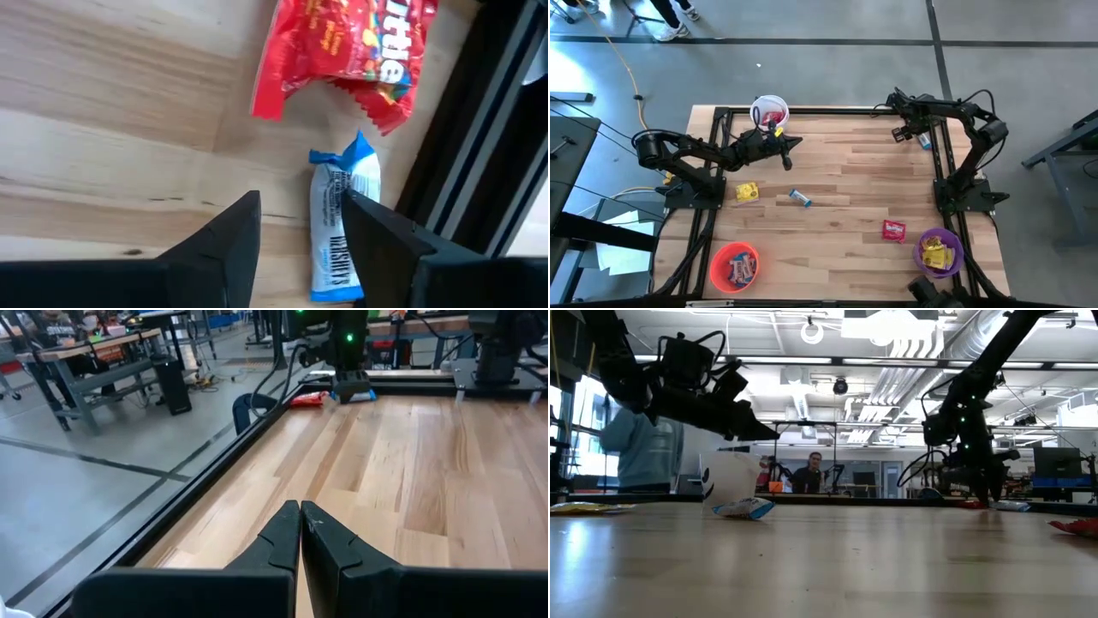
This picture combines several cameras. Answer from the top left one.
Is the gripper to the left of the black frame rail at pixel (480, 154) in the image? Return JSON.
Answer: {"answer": true}
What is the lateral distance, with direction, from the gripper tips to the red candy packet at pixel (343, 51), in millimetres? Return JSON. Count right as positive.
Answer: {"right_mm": 11}
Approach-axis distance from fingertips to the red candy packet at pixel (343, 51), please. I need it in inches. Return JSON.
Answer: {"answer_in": 0.2}
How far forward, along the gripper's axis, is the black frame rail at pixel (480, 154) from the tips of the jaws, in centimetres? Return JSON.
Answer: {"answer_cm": 2.7}
